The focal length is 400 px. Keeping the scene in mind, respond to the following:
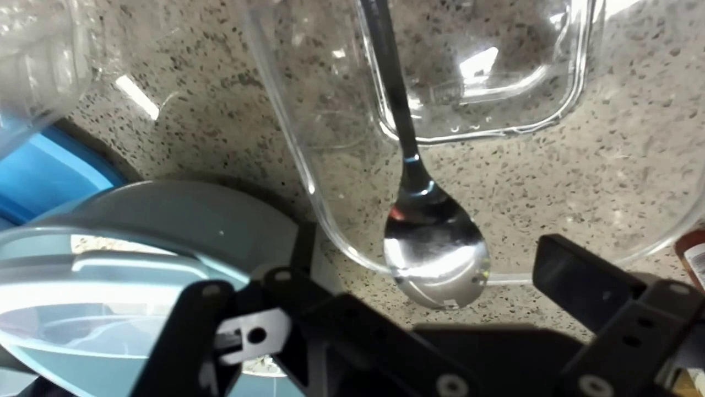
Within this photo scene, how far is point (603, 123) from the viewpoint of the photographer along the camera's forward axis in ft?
0.655

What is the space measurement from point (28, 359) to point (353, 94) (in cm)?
25.4

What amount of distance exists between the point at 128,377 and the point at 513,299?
28.2cm

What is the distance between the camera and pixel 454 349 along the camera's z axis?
3.49 inches

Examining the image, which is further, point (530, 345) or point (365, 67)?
point (365, 67)

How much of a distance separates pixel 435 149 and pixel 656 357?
0.155m

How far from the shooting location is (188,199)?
199 millimetres

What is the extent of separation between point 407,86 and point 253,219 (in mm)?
104

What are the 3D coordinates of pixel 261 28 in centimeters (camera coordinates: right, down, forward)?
(-4.5, -8.2, 19.5)

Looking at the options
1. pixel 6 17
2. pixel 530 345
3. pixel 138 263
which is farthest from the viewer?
pixel 6 17

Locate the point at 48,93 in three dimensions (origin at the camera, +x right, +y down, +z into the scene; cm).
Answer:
(-14.5, -5.0, 19.0)

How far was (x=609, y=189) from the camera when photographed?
8.79 inches

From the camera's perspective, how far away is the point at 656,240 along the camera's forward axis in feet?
0.789

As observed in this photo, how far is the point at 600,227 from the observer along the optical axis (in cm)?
24.0

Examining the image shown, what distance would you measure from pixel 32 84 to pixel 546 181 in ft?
0.839

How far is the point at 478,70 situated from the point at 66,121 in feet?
0.793

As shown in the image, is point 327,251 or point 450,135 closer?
point 450,135

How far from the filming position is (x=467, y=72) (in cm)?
19.3

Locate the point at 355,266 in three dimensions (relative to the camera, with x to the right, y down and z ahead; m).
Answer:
(0.000, 0.048, 0.294)

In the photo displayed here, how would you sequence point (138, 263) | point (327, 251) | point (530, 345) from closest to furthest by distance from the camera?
point (530, 345) → point (138, 263) → point (327, 251)

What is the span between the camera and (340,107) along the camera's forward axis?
215mm

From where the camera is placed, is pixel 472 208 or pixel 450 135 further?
pixel 472 208

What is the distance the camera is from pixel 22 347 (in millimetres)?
244
